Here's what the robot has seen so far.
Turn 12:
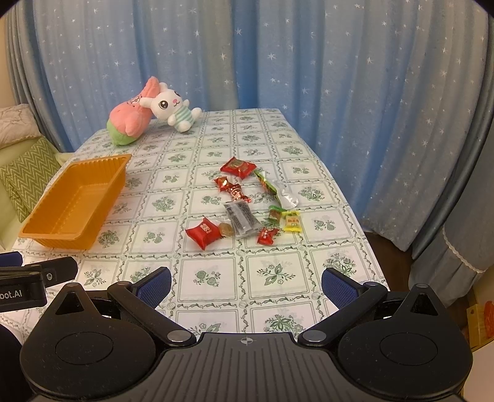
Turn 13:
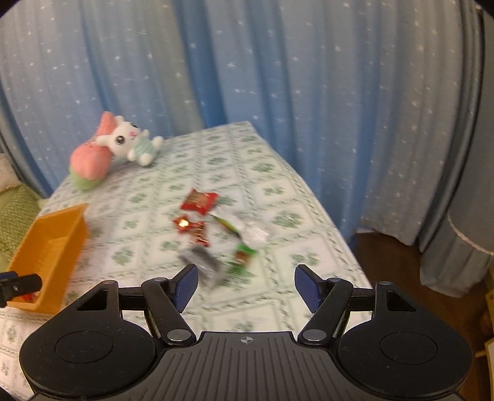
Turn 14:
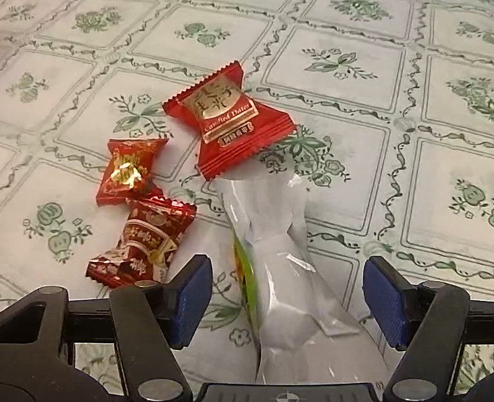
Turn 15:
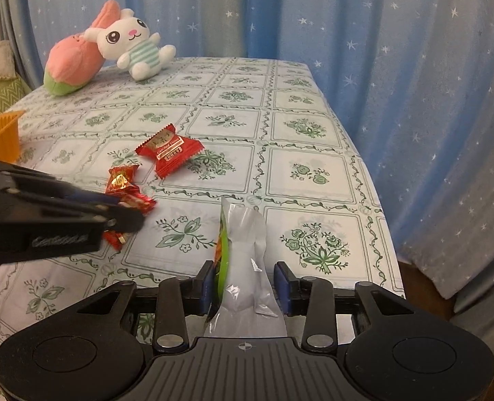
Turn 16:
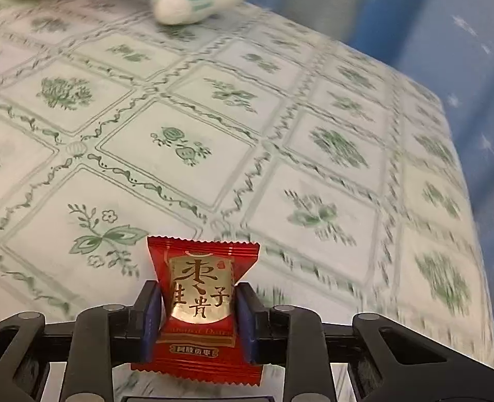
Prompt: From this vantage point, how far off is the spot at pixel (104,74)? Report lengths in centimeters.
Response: 28.4

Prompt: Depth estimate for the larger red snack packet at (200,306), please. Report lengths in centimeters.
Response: 12.5

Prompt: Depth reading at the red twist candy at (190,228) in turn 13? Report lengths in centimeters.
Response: 39.8

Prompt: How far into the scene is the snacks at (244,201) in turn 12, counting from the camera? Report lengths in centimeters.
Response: 42.9

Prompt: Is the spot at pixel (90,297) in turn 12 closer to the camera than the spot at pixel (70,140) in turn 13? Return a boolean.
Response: True

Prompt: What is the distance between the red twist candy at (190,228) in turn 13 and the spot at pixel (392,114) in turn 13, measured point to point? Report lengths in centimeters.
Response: 95.3

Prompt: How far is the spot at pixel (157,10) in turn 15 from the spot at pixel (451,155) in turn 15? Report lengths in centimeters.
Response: 101.6

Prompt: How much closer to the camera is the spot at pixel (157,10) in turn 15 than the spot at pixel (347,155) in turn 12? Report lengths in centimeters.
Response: 36.2

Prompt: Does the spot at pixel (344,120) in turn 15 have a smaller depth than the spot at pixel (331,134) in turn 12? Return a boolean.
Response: True

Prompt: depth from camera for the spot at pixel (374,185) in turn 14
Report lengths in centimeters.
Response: 21.6

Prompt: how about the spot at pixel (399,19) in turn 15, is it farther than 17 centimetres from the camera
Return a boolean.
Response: True

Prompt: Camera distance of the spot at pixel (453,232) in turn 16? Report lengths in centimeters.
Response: 27.9

